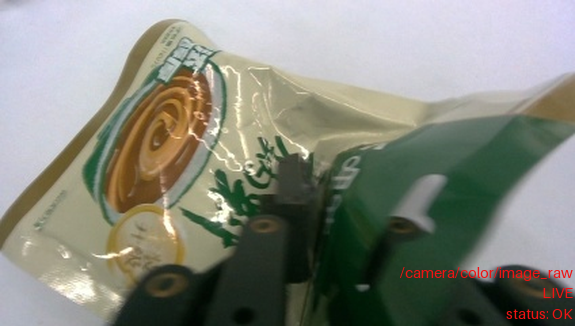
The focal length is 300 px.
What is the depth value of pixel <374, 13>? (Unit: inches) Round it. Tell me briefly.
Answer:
6 inches.
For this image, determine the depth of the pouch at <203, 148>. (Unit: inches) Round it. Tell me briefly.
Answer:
It's about 4 inches away.
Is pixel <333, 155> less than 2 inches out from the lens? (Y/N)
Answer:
N
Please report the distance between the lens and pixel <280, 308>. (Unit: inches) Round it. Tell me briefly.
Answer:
Pixel <280, 308> sits about 2 inches away.
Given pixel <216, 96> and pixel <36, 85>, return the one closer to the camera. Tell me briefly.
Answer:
Looks like pixel <216, 96>.
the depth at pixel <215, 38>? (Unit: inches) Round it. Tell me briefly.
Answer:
Roughly 6 inches from the viewpoint.
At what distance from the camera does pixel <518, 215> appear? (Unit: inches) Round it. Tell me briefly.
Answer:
It's roughly 4 inches from the lens.
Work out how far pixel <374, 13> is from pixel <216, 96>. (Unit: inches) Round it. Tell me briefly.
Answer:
My estimate is 4 inches.
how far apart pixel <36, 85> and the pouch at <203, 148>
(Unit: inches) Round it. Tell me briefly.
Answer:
Just about 4 inches.
